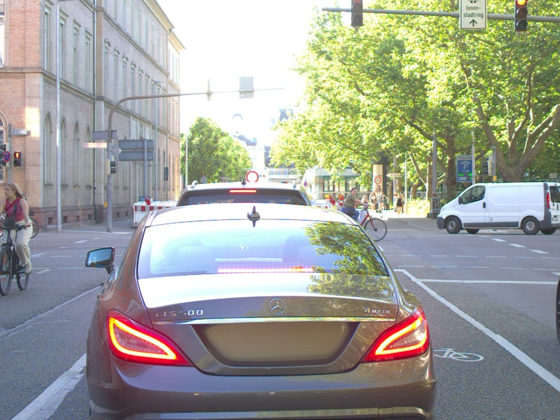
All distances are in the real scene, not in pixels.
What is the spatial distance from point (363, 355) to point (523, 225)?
127 feet

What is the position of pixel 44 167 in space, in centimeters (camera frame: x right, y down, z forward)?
(-868, -155, 4446)

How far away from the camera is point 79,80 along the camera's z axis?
1969 inches

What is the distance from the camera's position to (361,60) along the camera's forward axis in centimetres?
7049

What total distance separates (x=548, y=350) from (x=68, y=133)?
34.9 m

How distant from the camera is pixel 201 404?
18.3 ft

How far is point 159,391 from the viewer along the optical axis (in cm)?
565

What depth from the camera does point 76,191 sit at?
49924 mm

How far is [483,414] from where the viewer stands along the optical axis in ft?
27.3

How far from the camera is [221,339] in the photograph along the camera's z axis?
5703 mm

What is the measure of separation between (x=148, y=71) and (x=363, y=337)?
214 ft

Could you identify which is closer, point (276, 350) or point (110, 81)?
point (276, 350)

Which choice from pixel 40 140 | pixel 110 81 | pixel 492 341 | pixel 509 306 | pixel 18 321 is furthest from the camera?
pixel 110 81

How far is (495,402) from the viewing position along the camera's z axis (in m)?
8.75

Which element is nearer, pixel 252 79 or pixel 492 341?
pixel 492 341

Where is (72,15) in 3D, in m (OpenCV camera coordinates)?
(-8.39, -7.83, 48.66)

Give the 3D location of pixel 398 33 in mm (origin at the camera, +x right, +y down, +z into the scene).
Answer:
(5617, -8300, 56737)

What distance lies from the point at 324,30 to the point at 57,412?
63.8 m

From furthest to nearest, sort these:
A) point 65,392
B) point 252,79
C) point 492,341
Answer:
point 252,79, point 492,341, point 65,392

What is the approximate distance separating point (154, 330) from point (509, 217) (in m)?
39.1

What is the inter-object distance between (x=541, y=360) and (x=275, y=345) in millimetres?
5832

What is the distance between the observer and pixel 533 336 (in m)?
12.9

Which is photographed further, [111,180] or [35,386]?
[111,180]
